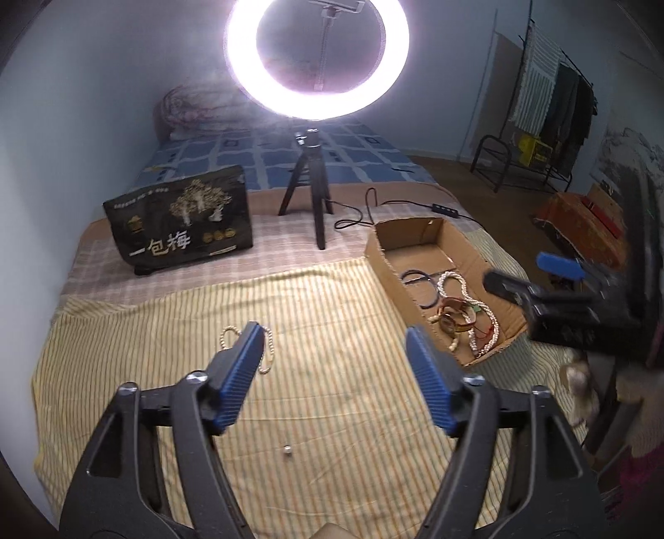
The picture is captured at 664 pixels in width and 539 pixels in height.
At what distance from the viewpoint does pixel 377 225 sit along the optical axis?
41.0 cm

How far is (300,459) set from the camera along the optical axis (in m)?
0.211

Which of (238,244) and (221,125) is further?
(221,125)

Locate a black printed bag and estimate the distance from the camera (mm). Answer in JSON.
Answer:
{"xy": [179, 222], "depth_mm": 344}

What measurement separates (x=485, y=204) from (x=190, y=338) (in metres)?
1.718

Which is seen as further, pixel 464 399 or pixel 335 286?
pixel 335 286

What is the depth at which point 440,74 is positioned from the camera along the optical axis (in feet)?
4.603

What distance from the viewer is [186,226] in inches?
13.92

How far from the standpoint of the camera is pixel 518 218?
1390 mm

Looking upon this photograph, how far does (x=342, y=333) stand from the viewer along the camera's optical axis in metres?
0.332

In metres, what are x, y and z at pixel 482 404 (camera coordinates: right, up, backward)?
(0.048, -0.046, -0.062)

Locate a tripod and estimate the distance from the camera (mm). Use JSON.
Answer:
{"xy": [318, 196], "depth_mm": 427}

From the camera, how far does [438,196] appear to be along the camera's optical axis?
664mm

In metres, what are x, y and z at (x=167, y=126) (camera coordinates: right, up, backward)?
(-0.733, 0.598, -0.843)

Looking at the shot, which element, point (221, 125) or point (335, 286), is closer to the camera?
point (335, 286)

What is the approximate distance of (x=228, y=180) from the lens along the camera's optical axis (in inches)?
13.66

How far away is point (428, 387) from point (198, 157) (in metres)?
0.923

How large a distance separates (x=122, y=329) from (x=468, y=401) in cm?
41.4

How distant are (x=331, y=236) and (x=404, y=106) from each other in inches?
64.32

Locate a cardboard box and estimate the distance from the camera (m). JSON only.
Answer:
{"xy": [384, 265], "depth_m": 0.361}
